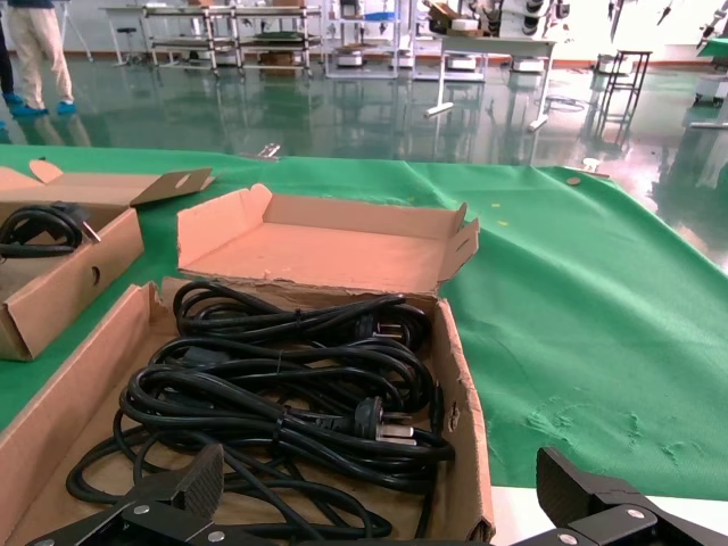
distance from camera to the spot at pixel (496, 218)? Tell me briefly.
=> 551 mm, roughly.
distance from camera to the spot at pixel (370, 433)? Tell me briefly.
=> 236 mm, roughly.
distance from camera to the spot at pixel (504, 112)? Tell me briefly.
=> 3404 mm, roughly.
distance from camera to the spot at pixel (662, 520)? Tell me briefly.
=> 96 mm, roughly.
